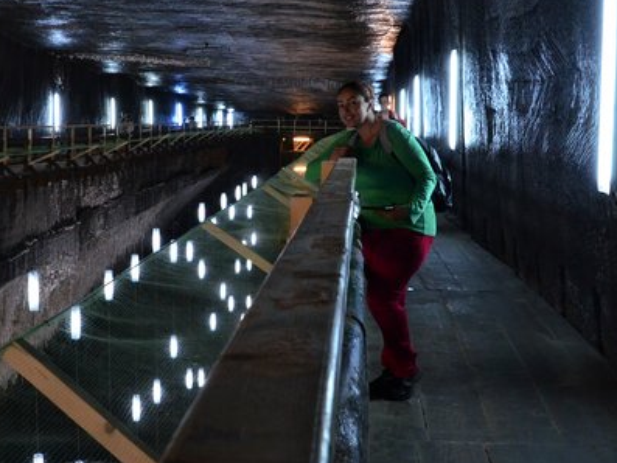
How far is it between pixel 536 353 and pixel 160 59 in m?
28.3

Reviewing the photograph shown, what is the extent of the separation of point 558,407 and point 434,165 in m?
1.52

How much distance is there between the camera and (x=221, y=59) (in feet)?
104

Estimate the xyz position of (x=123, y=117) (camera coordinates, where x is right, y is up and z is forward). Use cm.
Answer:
(-813, 504, 4310)

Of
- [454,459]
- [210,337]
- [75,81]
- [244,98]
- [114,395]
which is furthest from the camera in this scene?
[244,98]

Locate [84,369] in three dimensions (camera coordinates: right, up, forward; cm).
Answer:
(-57, -35, 250)

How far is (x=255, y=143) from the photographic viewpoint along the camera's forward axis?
44250 mm

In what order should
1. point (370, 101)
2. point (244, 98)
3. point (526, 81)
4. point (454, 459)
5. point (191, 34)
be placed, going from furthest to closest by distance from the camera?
point (244, 98) > point (191, 34) > point (526, 81) > point (370, 101) > point (454, 459)

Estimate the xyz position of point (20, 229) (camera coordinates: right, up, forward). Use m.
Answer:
(-5.05, 0.04, 17.01)

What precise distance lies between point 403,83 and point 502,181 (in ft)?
55.6

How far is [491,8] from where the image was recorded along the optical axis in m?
9.63

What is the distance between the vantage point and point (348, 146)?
5275 millimetres

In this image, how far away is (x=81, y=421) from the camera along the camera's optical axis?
7.87ft

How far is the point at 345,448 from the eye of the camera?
6.85 ft

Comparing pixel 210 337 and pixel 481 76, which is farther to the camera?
pixel 481 76

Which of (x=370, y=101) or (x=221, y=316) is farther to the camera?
(x=370, y=101)

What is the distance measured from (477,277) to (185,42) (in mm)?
19959

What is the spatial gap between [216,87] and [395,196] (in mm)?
41482

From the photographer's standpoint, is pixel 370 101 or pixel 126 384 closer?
pixel 126 384

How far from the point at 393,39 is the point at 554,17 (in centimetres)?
2023

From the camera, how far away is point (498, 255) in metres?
9.83

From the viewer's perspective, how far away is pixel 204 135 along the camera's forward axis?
4176 cm

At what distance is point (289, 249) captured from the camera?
265cm
